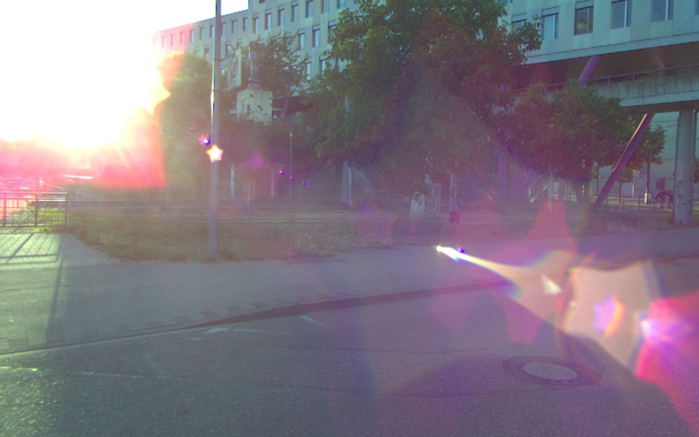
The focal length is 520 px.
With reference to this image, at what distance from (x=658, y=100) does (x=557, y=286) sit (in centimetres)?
2385

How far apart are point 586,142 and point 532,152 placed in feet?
6.82

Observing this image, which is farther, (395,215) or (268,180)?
(268,180)

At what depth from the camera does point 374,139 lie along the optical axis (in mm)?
14573

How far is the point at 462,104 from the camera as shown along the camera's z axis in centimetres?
1556

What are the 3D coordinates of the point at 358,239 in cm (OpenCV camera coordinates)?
(18, 44, 1182)

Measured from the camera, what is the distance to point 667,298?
7542 millimetres

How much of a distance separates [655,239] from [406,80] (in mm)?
8528

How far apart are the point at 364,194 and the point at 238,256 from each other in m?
27.5

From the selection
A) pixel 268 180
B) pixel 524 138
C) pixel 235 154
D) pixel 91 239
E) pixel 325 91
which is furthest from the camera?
pixel 268 180

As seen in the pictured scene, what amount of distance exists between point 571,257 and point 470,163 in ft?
16.3

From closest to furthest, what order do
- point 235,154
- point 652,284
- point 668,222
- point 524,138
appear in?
point 652,284 < point 524,138 < point 668,222 < point 235,154

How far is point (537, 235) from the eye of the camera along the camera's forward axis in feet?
49.1

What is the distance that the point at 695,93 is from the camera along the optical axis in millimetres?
25132

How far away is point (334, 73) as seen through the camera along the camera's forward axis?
14.9 metres

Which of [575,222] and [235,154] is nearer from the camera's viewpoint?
[575,222]

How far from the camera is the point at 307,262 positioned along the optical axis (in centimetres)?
895

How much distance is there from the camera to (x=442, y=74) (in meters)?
14.3

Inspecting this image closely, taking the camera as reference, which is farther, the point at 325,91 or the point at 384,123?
the point at 325,91

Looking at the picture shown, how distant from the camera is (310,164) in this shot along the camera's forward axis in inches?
1228

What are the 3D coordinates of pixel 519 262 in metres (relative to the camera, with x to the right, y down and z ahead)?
(3.19, 0.79, 9.95)

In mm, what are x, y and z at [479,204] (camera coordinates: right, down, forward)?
(8506, -945, 34265)

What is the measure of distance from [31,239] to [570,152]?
59.6 feet
